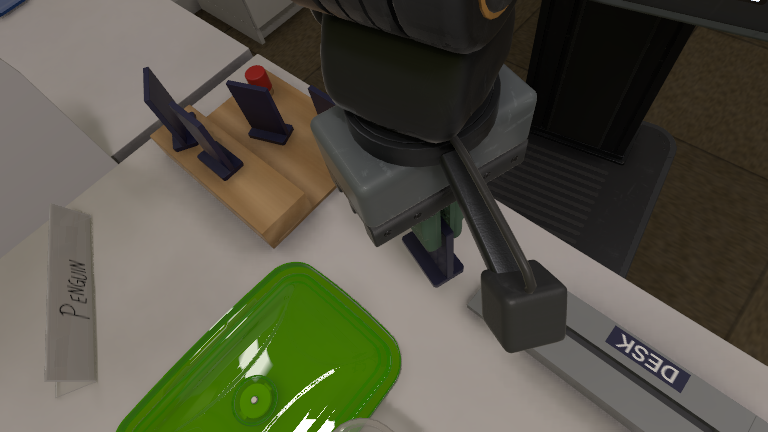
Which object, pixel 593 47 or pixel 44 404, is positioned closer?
pixel 44 404

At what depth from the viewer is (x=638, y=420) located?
327 mm

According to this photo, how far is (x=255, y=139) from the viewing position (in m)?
0.535

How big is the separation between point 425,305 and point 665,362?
7.68 inches

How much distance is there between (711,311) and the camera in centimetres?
108.2

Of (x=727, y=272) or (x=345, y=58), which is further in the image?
(x=727, y=272)

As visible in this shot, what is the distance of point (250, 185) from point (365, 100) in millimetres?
322

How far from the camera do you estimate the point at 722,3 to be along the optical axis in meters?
0.408

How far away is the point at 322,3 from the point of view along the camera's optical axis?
0.448ft

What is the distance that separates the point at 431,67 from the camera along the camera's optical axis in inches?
5.88

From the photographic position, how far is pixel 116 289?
46.6 cm

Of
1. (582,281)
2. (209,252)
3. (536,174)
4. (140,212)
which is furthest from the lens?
(536,174)

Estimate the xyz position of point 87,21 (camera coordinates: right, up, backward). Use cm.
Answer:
(-47.8, 31.4, -71.4)

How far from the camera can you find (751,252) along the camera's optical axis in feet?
3.733

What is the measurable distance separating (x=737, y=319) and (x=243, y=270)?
46.55 inches

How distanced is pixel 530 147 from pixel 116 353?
94.6 cm

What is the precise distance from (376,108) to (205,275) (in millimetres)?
358

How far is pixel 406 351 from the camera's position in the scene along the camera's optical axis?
39.6 cm

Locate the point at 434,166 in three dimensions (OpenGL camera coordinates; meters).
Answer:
(0.023, 0.022, -0.197)

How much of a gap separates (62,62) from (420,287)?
25.59 inches

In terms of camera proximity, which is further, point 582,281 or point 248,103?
point 248,103

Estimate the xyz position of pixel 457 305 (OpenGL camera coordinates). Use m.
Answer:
(0.068, -0.083, -0.410)

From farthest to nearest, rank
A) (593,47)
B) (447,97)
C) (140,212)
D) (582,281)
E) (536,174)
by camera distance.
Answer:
1. (536,174)
2. (593,47)
3. (140,212)
4. (582,281)
5. (447,97)
